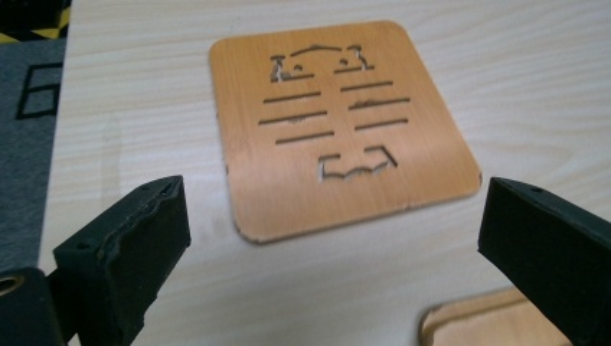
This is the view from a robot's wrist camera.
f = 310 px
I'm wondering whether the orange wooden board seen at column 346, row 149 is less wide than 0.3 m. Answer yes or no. yes
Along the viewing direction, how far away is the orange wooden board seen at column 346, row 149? 7 in
